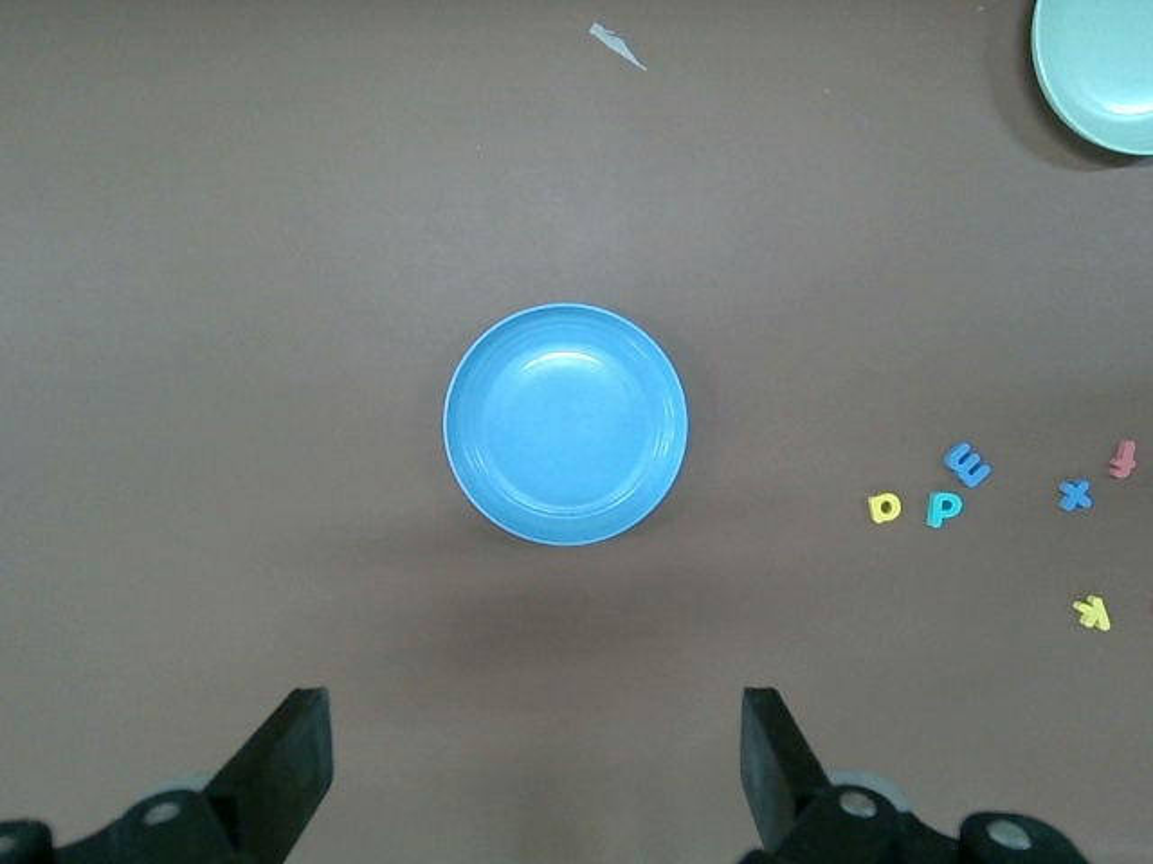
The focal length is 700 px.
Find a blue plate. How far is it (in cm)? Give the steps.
Position in the image: (566, 413)
Endpoints: (444, 424), (687, 424)
Span in the image = 687 − 444 = 243 px
Actual span ≈ 19.7 cm
Distance from the camera = focal length × actual span ÷ span in the image = 700 × 19.7 ÷ 243 = 56.7 cm
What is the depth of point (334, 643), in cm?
60.7
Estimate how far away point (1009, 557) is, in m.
0.616
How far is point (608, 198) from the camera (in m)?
0.567
